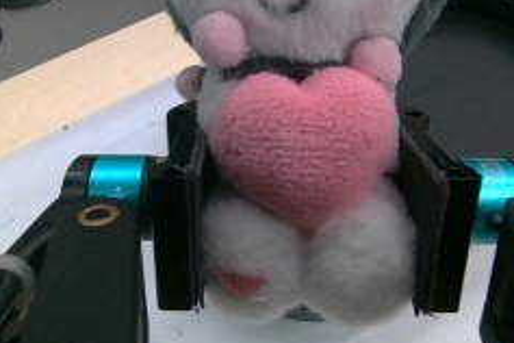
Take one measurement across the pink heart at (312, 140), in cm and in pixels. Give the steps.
Actual size ≈ 2.3 cm
Edges: (239, 82), (371, 187)
Size in pixels = √((371 - 239)² + (187 - 82)²) = 169 px
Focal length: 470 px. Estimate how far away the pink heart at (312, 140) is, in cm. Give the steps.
Distance = focal length × actual size / size in pixels = 470 × 2.3 / 169 = 6.4 cm
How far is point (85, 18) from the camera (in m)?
1.29
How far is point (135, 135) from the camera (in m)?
0.32
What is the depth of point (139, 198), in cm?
8.1
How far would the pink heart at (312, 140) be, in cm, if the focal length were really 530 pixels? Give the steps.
Distance = focal length × actual size / size in pixels = 530 × 2.3 / 169 = 7.2 cm
